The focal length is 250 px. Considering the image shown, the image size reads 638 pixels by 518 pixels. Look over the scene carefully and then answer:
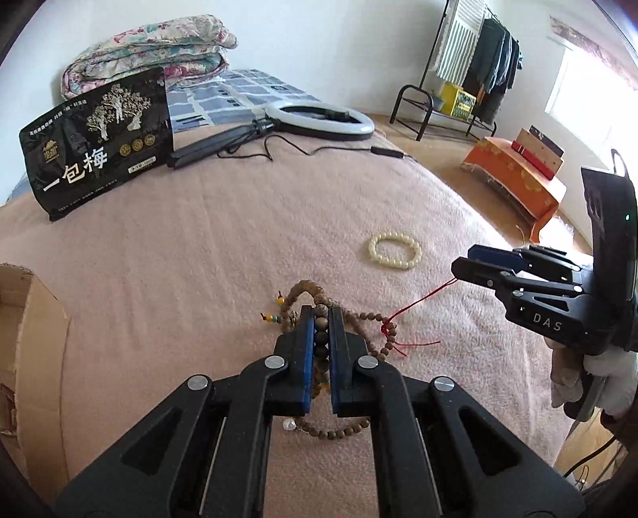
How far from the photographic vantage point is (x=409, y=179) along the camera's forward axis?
1.286ft

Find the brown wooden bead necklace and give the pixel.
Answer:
(320, 339)

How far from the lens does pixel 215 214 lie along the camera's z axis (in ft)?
0.838

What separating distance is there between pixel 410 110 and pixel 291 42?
1.250 metres

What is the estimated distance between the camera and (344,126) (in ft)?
1.410

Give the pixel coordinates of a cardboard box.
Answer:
[21, 339]

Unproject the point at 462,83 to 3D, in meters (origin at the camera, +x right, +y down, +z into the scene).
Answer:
(1.237, -1.495, 1.461)

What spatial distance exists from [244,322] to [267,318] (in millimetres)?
19

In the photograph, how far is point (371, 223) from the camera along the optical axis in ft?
0.955

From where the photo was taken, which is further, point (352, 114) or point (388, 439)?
point (352, 114)

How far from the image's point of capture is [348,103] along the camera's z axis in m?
1.675

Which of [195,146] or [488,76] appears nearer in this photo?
[195,146]

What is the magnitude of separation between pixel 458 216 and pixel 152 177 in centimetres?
47.3

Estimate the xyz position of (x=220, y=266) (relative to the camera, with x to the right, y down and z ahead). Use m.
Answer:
(-0.090, 0.007, 0.213)

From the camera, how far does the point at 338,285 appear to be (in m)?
0.225

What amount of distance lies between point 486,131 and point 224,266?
333.5 centimetres

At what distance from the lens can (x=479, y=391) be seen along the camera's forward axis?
17.1 centimetres

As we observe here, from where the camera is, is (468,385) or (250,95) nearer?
(468,385)

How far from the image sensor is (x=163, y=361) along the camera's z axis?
0.482ft
